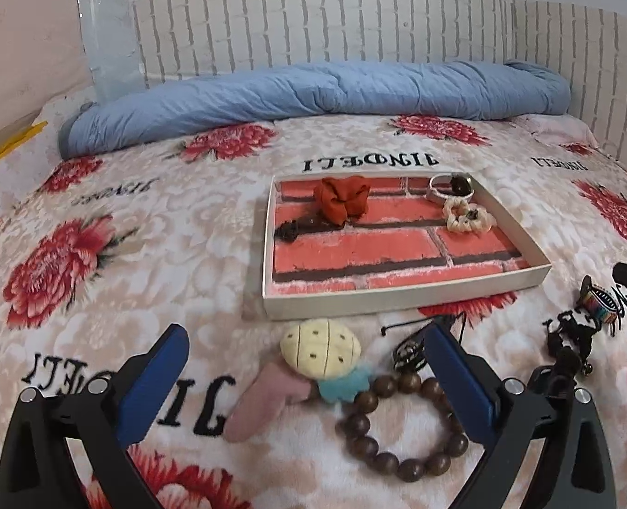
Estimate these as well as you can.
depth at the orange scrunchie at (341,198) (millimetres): 347
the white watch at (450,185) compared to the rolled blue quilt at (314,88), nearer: white watch
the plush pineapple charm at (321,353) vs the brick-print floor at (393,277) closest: plush pineapple charm
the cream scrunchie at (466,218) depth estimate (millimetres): 351
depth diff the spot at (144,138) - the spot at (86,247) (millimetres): 386
